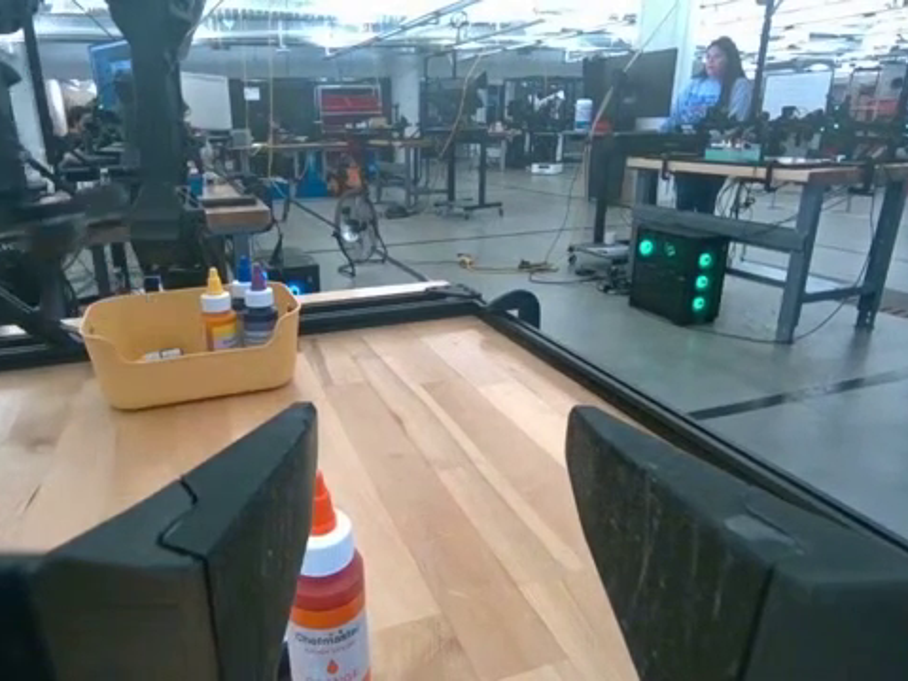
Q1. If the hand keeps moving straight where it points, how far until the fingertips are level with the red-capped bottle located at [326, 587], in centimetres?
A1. 9.4 cm in the pointing direction.

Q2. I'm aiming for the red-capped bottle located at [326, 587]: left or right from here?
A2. Left.

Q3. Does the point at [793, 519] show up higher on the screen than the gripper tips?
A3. No.

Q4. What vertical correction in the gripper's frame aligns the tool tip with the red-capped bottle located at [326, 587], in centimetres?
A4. It's 12.1 cm down in the gripper's frame.

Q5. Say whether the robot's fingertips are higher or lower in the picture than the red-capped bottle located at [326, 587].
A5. In the picture, the robot's fingertips appear higher than the red-capped bottle located at [326, 587].

